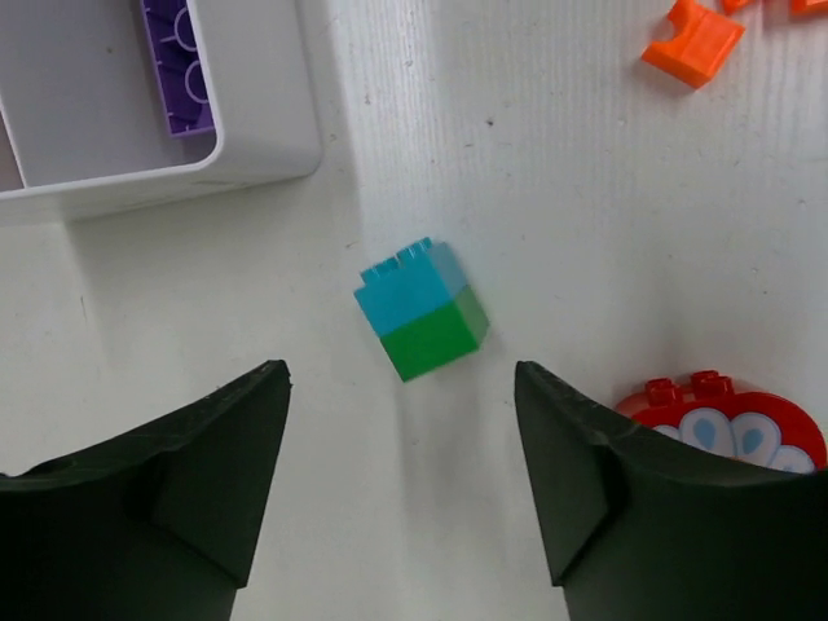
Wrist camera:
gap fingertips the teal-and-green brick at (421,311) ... 1.3 inches
